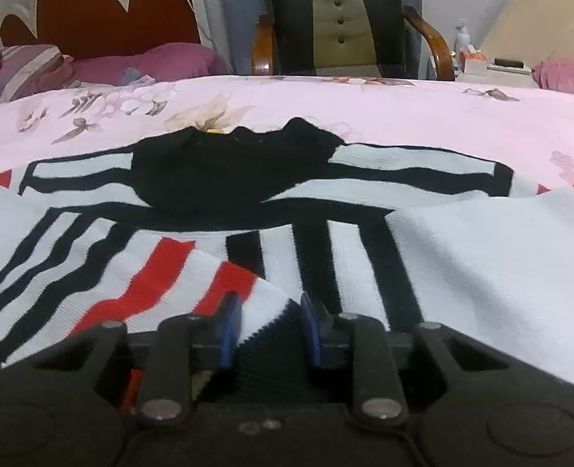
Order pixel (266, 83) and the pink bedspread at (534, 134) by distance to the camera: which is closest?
The pink bedspread at (534, 134).
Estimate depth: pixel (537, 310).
135 millimeters.
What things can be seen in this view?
A black gripper, a striped piece of clothing, a pink floral cover, and a dark chair with wooden arms are in view.
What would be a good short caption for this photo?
Gripper over a striped garment
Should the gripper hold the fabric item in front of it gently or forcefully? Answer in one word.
Gently
